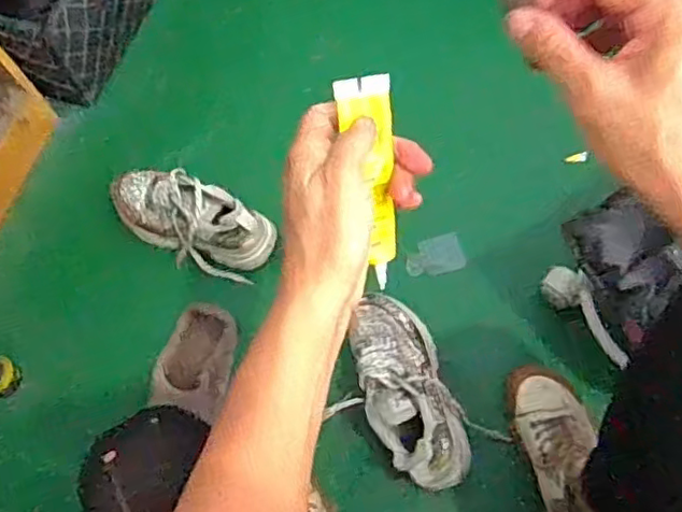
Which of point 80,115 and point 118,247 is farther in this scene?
point 118,247

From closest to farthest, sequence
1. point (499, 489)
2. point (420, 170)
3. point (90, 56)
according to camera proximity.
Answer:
point (420, 170), point (499, 489), point (90, 56)

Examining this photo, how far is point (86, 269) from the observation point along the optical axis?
124.9 cm

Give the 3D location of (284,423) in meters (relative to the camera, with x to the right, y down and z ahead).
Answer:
(-0.030, 0.089, 0.352)

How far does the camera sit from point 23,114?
108.6 cm

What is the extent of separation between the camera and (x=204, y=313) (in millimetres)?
962

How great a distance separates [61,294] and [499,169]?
822 millimetres

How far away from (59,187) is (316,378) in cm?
97.7

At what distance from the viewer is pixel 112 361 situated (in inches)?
50.41

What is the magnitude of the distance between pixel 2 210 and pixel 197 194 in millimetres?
395

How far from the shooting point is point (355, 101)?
1.295 feet

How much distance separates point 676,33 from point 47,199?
1111mm

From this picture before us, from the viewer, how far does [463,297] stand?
3.260 feet

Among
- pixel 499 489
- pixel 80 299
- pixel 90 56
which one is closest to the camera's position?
pixel 499 489

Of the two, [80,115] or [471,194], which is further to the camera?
[80,115]

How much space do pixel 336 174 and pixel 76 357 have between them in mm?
1043

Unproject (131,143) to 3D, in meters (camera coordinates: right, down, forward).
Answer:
(-0.378, -0.203, 1.197)

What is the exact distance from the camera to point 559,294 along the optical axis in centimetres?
88.9

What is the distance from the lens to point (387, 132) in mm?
402

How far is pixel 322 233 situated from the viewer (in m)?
0.352

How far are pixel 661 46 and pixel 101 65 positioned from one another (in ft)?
3.383

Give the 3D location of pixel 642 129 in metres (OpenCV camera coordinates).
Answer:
(0.133, -0.056, 0.293)

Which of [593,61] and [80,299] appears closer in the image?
[593,61]
